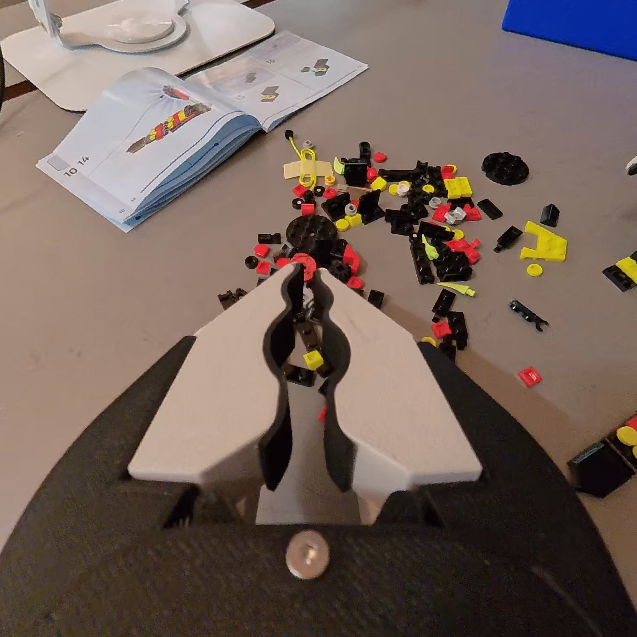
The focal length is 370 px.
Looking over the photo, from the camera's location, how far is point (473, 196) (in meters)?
0.25

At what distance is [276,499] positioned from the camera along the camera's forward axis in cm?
15.8

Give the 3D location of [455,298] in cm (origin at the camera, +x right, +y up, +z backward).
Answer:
(7.8, 1.2, -20.9)

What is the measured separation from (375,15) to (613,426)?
0.44 metres

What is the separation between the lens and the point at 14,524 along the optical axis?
0.15 meters

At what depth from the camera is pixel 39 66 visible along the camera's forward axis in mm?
312

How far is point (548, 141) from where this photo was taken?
0.28m

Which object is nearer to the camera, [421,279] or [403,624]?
[403,624]

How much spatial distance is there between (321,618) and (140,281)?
0.664ft

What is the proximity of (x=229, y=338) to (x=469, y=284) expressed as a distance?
0.17 m

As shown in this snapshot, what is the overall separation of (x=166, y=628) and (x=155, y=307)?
17.8 cm

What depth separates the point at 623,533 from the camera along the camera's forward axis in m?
0.15

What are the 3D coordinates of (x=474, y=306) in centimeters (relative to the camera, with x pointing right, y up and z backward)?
(8.8, 0.8, -20.7)

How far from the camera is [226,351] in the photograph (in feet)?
0.30

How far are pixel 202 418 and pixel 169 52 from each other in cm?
38.7

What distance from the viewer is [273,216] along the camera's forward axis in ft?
0.78

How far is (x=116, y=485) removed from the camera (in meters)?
0.06

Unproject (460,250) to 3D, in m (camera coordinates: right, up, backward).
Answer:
(0.085, 0.042, -0.220)

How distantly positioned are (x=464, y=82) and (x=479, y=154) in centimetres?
10.0
